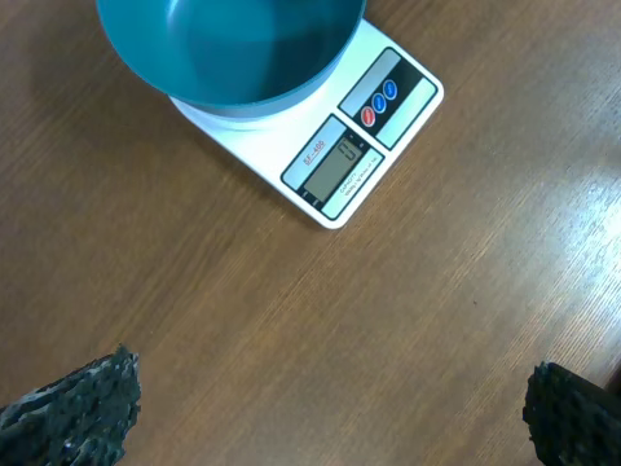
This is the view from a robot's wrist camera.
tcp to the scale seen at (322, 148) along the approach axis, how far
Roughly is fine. About 26 centimeters, forward only.
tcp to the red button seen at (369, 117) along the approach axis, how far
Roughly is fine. About 27 centimeters, forward only.
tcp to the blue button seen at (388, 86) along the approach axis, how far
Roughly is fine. About 29 centimeters, forward only.
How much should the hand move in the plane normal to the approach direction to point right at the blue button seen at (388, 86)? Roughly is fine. Go 4 centimeters to the right and 3 centimeters up.
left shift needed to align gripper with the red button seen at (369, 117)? no
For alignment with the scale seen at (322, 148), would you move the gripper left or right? Left, that's it.
